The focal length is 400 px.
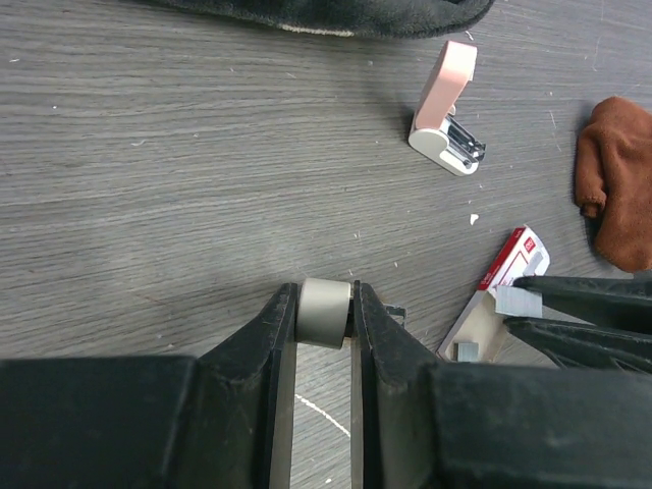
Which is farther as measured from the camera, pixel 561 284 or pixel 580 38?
pixel 580 38

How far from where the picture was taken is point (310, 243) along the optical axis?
0.728ft

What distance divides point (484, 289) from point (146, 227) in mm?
220

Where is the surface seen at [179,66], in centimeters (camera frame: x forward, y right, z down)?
(19.5, -7.2, -8.8)

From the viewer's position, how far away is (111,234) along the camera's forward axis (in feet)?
0.566

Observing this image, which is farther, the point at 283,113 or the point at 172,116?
the point at 283,113

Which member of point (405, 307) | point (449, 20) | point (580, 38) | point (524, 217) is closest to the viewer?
point (449, 20)

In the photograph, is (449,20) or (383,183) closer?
(449,20)

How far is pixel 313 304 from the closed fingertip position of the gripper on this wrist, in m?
0.026

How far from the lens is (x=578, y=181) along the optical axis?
364 mm

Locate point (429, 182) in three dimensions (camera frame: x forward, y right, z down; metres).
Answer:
(0.273, 0.071, -0.043)

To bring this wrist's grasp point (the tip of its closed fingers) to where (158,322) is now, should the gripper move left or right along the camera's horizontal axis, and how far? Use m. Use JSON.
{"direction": "left", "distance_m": 0.073}

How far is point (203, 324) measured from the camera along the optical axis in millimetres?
189

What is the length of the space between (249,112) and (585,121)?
0.352m

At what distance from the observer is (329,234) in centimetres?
22.9

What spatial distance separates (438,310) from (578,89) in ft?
0.960

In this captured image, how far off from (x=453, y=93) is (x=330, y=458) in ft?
0.679

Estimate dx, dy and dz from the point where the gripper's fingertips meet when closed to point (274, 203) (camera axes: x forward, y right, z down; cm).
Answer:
(6.4, -2.5, -4.0)

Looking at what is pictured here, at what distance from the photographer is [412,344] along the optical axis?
0.089m

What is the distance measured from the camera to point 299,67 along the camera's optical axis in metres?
0.229

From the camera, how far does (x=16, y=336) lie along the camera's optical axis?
6.01 inches

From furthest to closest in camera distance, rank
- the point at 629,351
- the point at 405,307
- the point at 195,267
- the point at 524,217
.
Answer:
the point at 524,217 → the point at 405,307 → the point at 195,267 → the point at 629,351

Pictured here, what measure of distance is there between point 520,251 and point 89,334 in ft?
0.916

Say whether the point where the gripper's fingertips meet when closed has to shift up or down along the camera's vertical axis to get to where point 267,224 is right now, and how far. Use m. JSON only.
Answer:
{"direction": "up", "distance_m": 0.028}

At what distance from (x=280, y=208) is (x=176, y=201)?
2.10 inches

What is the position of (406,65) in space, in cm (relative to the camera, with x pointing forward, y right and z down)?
(27.4, 5.6, -12.4)

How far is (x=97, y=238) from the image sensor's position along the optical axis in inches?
6.69
